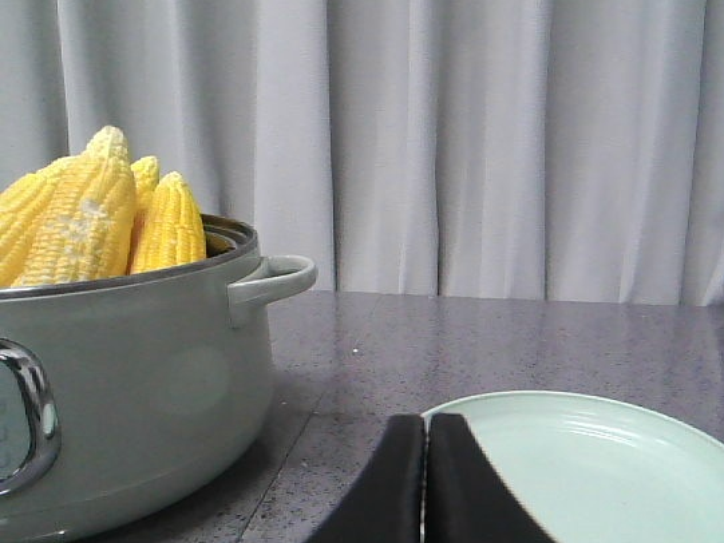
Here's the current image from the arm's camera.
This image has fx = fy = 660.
(1) Under 70 centimeters from my fingertips to the corn at (95, 211)?
Solution: Yes
(2) The pot at (121, 400) right of the gripper?
Solution: No
(3) Still short of the pot at (121, 400) after the jaws advance 10 centimeters straight ahead?
Solution: Yes
